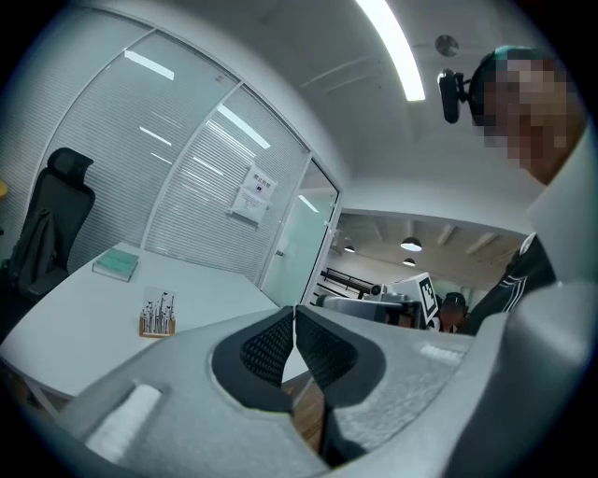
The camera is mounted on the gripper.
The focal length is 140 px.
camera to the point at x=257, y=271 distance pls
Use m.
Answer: It's roughly 1.41 metres from the lens.
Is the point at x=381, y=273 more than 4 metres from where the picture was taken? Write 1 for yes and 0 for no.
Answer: 1
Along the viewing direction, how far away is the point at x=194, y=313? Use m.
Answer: Estimated at 0.44 metres.
